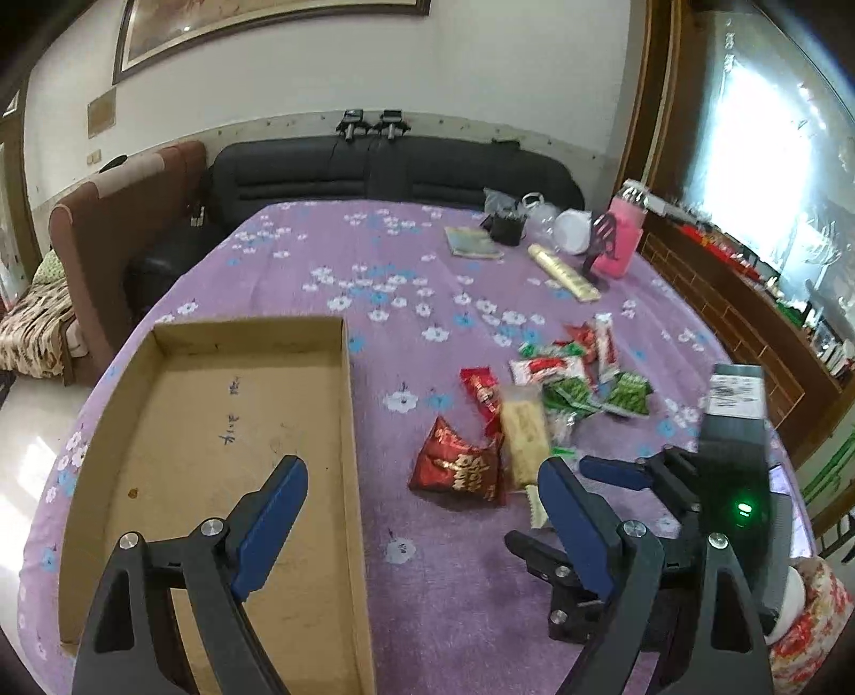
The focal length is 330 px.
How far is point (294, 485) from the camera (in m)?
0.102
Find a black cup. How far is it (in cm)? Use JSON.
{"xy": [505, 228], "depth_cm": 52.1}
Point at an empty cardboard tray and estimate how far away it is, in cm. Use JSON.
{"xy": [161, 455], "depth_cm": 18.6}
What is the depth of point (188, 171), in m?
1.078
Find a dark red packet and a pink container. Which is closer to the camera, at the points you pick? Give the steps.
Dark red packet: pixel (460, 465), depth ~ 19.7 cm
Pink container: pixel (623, 241), depth ~ 45.4 cm
Depths: 19.7 < 45.4
Closer: dark red packet
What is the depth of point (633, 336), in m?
0.382
